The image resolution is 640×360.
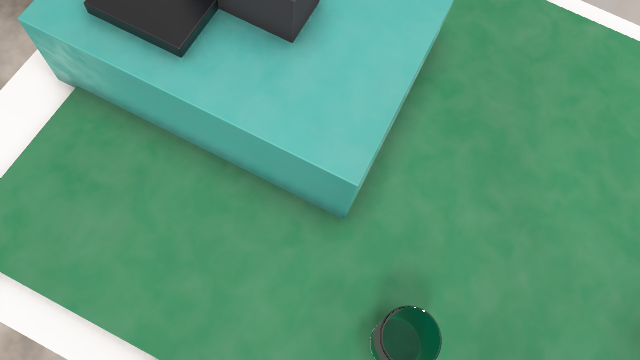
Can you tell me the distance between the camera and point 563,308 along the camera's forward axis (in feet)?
2.332

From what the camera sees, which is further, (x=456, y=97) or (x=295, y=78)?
(x=456, y=97)

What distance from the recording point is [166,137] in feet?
2.479

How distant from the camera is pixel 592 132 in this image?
2.695 ft

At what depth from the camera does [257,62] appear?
0.670m

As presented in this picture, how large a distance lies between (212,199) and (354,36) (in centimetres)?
29.3

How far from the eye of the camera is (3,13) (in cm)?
183.6

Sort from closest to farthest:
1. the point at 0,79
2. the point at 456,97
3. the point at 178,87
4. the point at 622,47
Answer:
the point at 178,87 → the point at 456,97 → the point at 622,47 → the point at 0,79

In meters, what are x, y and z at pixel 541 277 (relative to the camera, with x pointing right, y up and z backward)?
(0.305, -0.134, -0.725)

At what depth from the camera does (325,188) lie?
2.193 feet

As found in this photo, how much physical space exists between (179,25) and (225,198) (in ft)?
0.768

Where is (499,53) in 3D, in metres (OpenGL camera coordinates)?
(0.295, 0.208, -0.864)

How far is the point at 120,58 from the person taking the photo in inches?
25.77

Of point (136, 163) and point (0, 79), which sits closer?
point (136, 163)

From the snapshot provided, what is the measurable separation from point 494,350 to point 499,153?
0.287 m

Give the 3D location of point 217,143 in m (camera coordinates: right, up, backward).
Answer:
(-0.138, 0.049, -0.710)

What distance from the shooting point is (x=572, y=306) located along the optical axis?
0.713 metres

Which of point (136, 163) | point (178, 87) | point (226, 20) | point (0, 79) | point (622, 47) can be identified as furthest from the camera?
point (0, 79)

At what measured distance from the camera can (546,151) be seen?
2.629 ft

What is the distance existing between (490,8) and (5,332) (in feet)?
4.806

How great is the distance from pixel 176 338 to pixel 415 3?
545 millimetres

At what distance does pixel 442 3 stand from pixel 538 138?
0.257m
